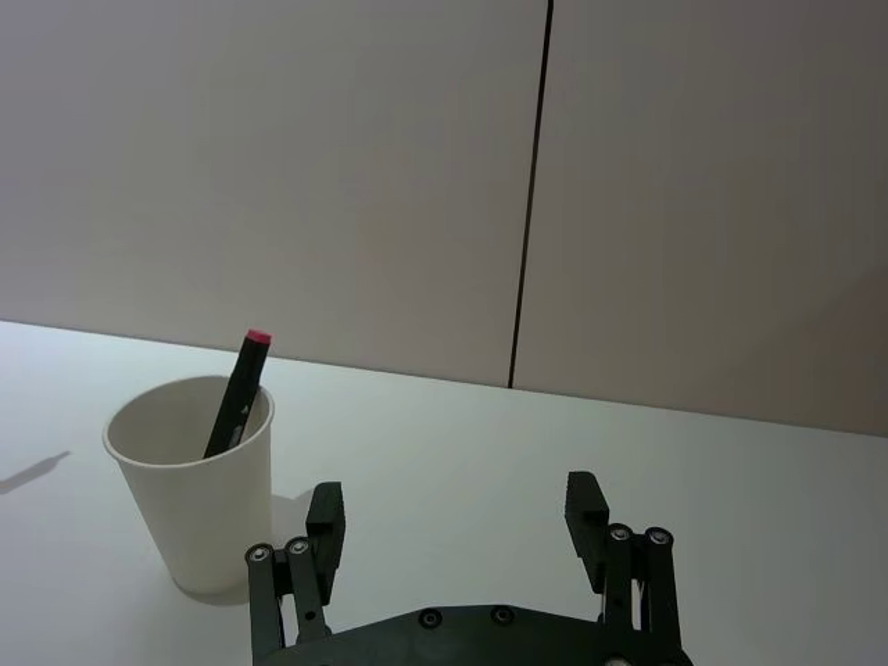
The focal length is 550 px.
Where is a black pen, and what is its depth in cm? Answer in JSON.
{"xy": [242, 389], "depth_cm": 32.8}
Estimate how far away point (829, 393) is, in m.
0.499
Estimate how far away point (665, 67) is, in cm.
40.0
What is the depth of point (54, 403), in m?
0.506
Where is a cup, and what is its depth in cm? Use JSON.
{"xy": [204, 509], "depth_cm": 29.7}
